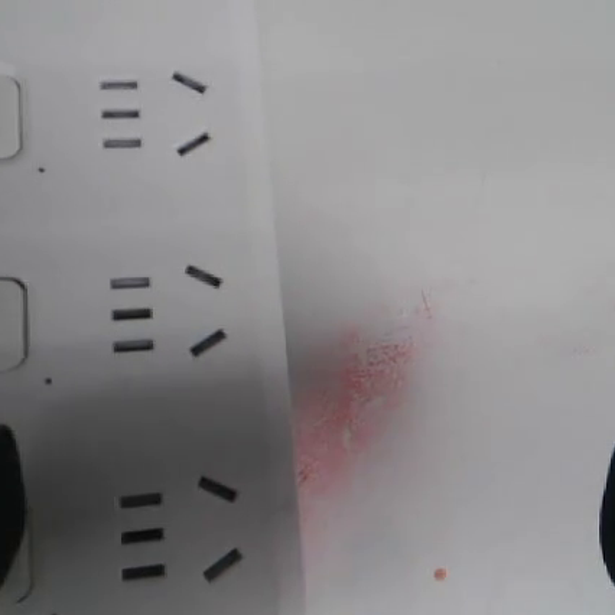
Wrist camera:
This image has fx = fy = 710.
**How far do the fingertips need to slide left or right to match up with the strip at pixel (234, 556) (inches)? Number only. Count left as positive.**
+0.6

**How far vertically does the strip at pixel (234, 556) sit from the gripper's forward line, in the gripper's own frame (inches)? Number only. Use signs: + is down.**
+0.7

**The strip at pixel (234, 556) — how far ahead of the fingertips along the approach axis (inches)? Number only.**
0.5

